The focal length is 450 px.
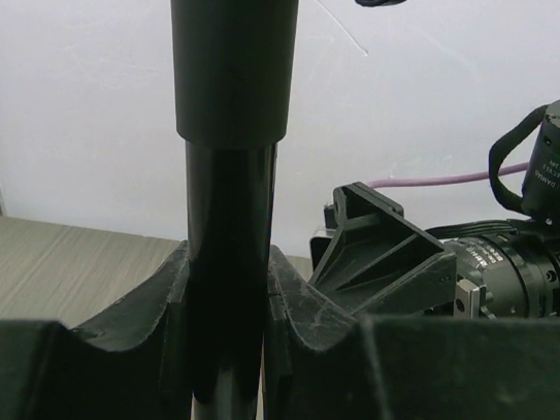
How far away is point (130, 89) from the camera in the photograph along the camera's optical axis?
24.26 inches

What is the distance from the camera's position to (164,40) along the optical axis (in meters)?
0.583

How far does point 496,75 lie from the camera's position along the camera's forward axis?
1.932ft

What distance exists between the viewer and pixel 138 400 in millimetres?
60

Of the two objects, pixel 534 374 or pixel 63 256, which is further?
pixel 63 256

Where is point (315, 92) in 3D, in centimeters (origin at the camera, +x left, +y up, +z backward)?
(-4.6, 15.9, -60.8)

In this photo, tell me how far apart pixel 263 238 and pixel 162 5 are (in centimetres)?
55.9

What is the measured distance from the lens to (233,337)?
10.3 cm

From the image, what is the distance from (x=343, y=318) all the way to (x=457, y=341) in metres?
0.052

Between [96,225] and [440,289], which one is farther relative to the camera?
[96,225]

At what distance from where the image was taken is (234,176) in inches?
3.32

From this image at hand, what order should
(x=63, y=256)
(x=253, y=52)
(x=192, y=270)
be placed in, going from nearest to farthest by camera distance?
(x=253, y=52) < (x=192, y=270) < (x=63, y=256)

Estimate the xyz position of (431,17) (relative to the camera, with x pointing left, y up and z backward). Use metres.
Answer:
(-0.183, 0.236, -0.558)

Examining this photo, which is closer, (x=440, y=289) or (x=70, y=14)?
(x=440, y=289)

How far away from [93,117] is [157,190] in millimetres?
147

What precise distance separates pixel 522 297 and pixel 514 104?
459mm

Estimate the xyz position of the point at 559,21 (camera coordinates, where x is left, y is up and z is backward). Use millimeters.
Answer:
(-329, 224, -555)

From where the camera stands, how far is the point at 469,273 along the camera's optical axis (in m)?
0.214

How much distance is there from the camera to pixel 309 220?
2.310ft

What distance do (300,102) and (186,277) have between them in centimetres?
53.5

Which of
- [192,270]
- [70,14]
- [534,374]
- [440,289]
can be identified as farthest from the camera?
[70,14]

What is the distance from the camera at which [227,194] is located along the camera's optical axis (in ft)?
0.283
